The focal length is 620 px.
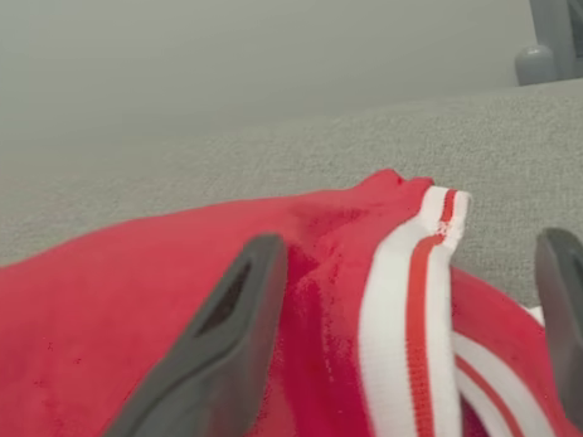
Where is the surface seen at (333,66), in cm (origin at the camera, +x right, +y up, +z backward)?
(4.2, 15.6, -63.0)

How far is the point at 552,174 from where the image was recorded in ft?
0.804

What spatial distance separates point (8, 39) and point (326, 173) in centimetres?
56.3

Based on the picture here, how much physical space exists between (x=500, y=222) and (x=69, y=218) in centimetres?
25.2

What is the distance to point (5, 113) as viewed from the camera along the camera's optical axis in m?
0.825

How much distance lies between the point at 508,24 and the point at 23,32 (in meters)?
0.522

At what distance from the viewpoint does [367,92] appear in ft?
2.097

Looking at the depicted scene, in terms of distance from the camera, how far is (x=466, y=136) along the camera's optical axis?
0.967 ft

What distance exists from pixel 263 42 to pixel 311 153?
333 millimetres

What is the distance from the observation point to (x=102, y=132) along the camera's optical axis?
0.795 metres

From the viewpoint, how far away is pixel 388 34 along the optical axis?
1.919ft

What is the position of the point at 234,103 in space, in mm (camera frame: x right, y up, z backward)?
(-62, 127, -704)

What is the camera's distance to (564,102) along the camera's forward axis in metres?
0.290

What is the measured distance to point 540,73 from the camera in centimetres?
55.4

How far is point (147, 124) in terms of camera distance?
0.763m

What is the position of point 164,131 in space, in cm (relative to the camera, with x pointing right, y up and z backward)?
(-14.7, 10.3, -76.1)

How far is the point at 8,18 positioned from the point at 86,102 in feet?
0.394
